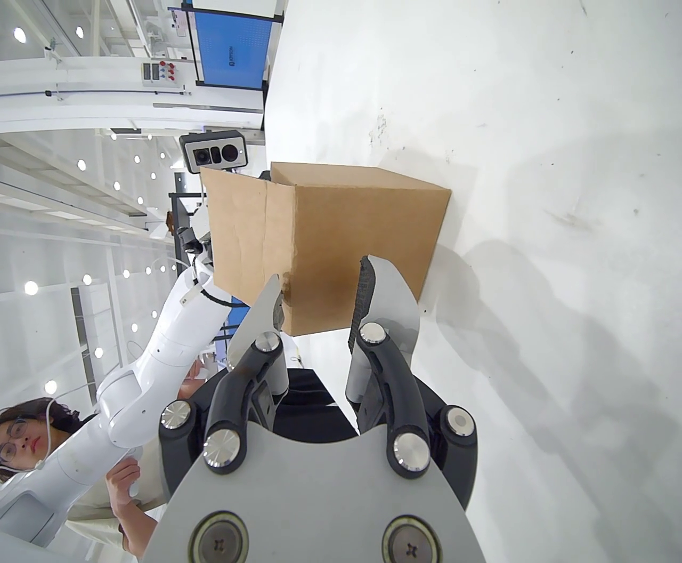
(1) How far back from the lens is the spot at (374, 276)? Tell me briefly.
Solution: Somewhere near 0.104 m.
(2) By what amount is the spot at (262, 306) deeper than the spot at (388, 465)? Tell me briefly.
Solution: Looks like 0.048 m.
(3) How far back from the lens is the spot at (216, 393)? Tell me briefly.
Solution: 0.072 m, roughly.
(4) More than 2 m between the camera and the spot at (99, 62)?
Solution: yes
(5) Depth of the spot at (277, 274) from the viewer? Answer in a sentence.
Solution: The spot at (277, 274) sits about 0.123 m away.
